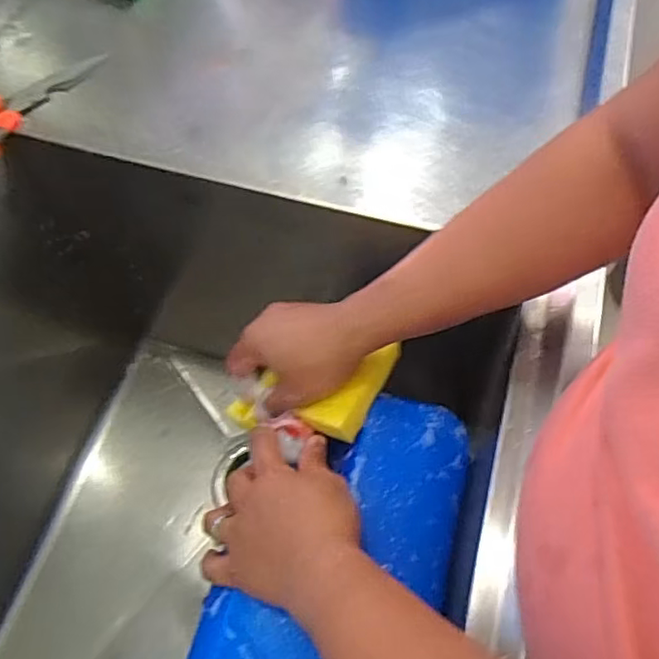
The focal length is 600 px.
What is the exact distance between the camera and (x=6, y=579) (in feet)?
3.08

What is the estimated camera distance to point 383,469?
44.0 cm

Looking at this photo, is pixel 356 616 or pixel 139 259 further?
pixel 139 259

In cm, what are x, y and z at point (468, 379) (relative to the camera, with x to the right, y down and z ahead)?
(18.1, 6.5, 75.9)

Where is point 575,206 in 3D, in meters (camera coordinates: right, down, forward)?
(0.136, -0.067, 0.326)

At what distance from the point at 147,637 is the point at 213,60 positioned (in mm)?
612

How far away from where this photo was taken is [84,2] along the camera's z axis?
24.73 inches

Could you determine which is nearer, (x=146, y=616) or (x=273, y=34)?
(x=273, y=34)

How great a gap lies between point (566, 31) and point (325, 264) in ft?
1.11

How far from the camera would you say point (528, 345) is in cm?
42.5

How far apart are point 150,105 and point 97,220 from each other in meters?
0.13

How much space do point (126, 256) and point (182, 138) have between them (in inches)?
6.93

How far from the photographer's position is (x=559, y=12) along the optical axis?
0.61 meters

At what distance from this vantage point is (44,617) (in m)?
0.72

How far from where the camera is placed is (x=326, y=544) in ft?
1.13

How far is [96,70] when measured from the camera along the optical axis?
572 mm

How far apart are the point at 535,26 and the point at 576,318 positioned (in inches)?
13.75

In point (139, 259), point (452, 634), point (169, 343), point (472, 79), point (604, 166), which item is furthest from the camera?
point (169, 343)

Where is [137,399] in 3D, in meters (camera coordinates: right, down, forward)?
(-0.254, 0.095, 0.822)

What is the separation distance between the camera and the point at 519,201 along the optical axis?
13.68 inches

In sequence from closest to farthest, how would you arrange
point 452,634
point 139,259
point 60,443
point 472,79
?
point 452,634, point 472,79, point 139,259, point 60,443

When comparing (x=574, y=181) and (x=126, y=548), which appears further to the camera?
(x=126, y=548)

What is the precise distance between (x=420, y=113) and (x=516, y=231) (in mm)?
237
